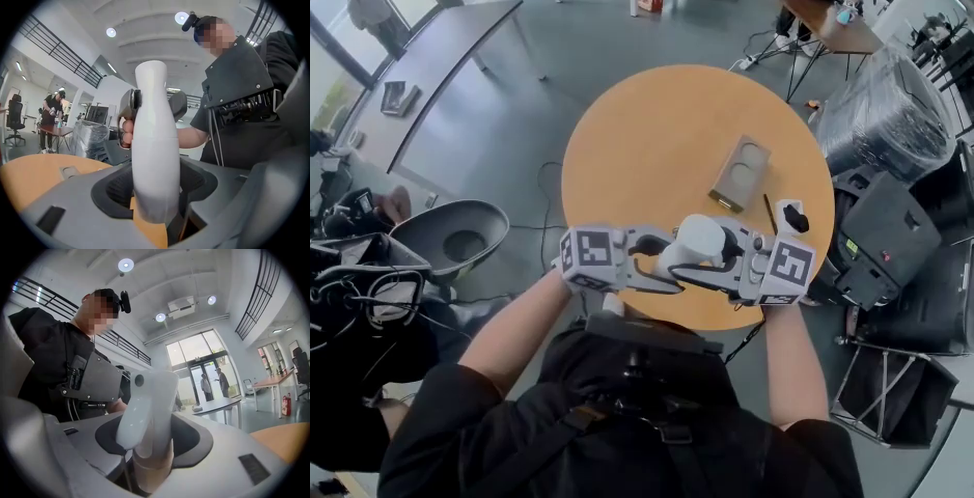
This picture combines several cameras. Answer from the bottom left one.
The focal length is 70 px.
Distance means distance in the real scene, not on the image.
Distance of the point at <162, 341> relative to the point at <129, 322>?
I'd say 328.7 centimetres.
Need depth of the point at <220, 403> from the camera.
Around 153.8 centimetres.
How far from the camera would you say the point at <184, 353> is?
Approximately 571.0 centimetres.
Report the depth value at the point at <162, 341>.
The depth is 643.0 centimetres.
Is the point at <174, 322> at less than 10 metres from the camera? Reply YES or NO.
YES
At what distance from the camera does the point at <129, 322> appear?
Looks like 461.6 centimetres.
